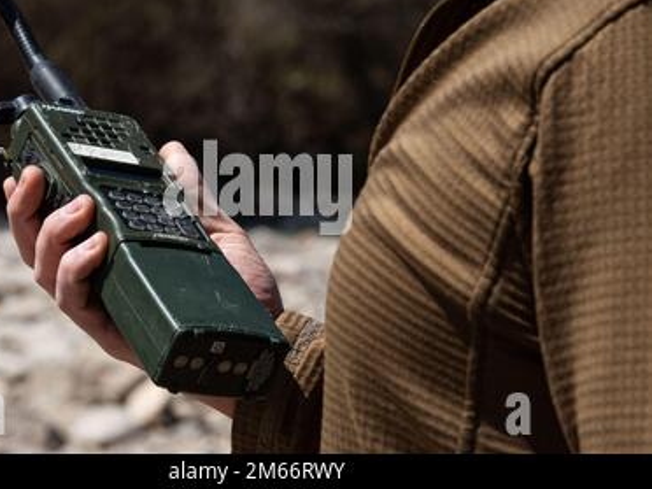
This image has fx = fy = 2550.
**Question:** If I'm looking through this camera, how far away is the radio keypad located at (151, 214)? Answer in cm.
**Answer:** 143.6 cm.

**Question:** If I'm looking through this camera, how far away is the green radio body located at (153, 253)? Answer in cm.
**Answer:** 139.1 cm.

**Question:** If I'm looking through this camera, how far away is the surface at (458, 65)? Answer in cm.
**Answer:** 121.4 cm.

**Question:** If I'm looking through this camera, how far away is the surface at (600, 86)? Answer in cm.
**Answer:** 115.4 cm.

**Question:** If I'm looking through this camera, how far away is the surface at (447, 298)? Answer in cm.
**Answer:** 119.2 cm.

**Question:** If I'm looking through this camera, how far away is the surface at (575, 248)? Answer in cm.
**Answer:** 114.8 cm.

